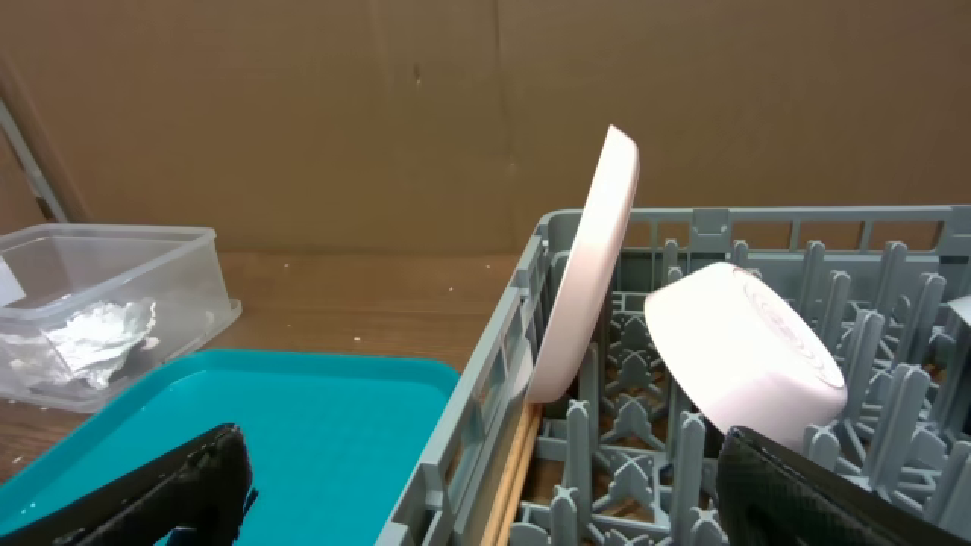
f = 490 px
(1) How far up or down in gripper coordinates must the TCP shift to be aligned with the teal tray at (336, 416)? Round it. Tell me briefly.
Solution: Move 20 cm down.
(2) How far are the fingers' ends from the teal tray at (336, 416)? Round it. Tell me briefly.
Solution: I estimate 33 cm.
